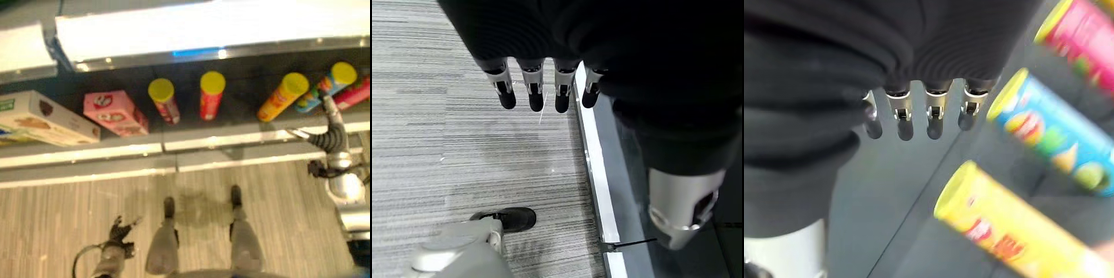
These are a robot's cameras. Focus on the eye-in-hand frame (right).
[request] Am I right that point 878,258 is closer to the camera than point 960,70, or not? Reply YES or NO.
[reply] NO
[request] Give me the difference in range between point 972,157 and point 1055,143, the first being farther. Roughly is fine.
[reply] 153 mm
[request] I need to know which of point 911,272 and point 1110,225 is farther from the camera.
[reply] Point 911,272
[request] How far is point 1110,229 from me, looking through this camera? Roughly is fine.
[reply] 265 mm
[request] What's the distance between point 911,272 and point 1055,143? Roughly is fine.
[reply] 326 mm
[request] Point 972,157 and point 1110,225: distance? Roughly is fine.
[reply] 225 mm
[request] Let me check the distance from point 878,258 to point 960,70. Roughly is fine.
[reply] 394 mm
